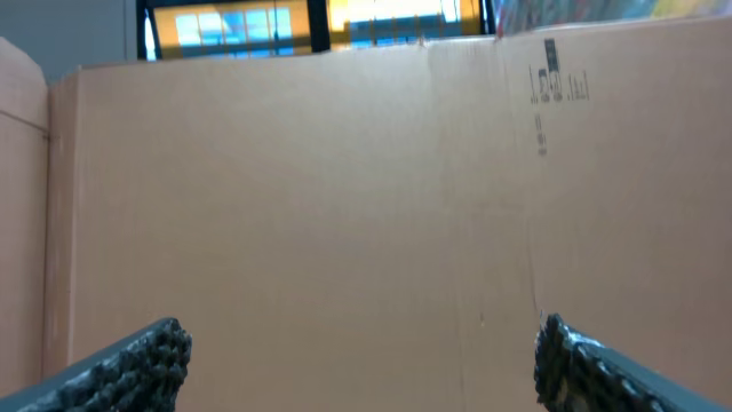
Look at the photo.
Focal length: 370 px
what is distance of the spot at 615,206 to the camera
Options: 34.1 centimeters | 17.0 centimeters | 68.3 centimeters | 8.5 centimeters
68.3 centimeters
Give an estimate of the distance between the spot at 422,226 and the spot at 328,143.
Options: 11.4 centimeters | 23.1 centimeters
23.1 centimeters
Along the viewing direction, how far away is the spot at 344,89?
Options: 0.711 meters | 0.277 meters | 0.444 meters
0.711 meters
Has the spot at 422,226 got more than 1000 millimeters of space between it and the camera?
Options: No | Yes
No
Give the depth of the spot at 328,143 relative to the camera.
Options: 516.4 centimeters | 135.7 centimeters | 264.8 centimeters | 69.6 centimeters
69.6 centimeters
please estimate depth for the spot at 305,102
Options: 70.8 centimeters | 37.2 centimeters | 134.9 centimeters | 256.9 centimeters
70.8 centimeters
